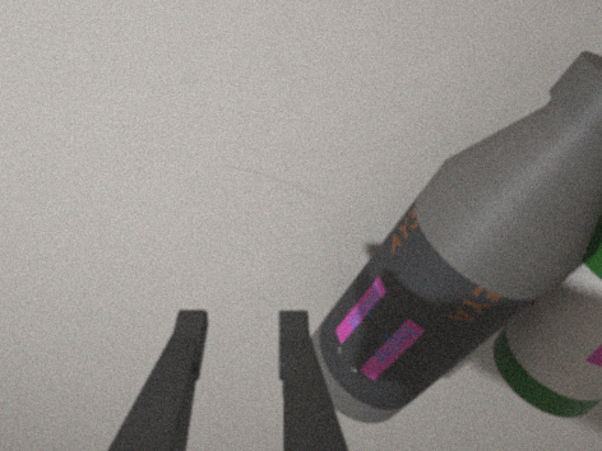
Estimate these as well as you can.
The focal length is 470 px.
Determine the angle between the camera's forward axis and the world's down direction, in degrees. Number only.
42
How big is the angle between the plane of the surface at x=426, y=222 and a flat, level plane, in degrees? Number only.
71
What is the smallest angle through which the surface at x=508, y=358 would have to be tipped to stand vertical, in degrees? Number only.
15
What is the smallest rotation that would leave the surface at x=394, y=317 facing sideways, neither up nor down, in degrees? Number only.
51
